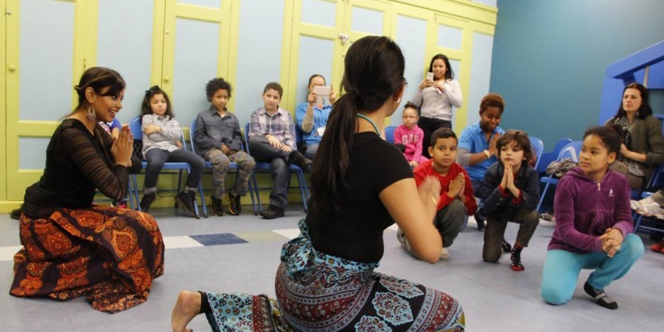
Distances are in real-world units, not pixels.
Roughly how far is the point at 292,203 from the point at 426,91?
5.91 ft

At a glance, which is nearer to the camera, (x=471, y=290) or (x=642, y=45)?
(x=471, y=290)

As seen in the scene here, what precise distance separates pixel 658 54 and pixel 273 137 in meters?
3.41

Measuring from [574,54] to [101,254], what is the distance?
5.50m

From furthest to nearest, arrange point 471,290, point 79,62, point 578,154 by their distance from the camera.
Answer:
1. point 578,154
2. point 79,62
3. point 471,290

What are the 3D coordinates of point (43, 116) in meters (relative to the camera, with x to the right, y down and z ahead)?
(-2.15, -0.37, 4.35)

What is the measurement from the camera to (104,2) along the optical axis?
4.48 m

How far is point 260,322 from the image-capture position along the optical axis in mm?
1902

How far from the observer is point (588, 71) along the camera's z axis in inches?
243

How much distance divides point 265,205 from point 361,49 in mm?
3841

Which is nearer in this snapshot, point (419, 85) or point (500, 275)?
point (500, 275)

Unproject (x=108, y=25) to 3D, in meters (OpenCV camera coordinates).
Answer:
(-1.73, -1.09, 4.53)

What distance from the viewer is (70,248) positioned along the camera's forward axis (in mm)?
2477

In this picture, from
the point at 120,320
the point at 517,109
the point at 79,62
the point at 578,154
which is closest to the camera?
the point at 120,320

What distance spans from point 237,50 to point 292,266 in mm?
3844

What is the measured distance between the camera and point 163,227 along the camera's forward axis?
4.09 meters

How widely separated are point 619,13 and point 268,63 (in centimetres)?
360

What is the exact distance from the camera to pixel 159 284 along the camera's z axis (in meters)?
2.79

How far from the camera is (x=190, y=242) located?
3.67 metres

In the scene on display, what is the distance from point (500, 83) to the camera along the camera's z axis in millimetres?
7081

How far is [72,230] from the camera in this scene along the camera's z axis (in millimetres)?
2446

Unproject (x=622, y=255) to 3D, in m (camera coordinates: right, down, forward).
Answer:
(1.41, 0.43, 2.83)

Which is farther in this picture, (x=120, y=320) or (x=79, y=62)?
(x=79, y=62)
